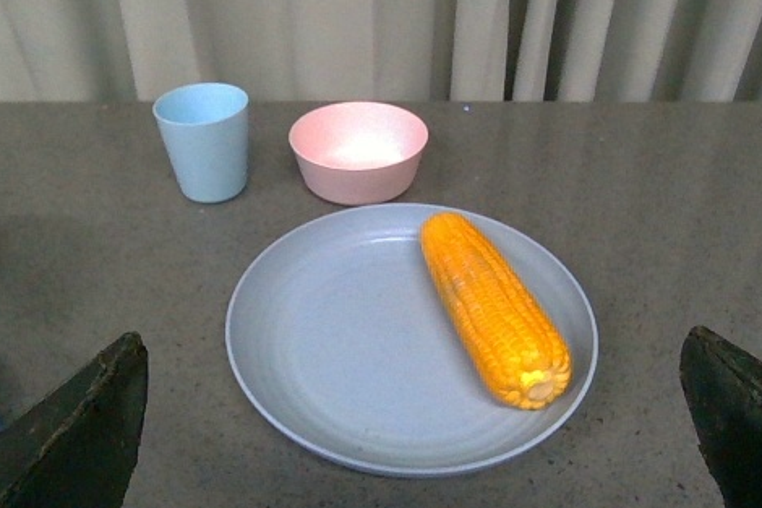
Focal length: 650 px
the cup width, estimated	65 mm
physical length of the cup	102 mm
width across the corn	49 mm
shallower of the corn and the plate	the corn
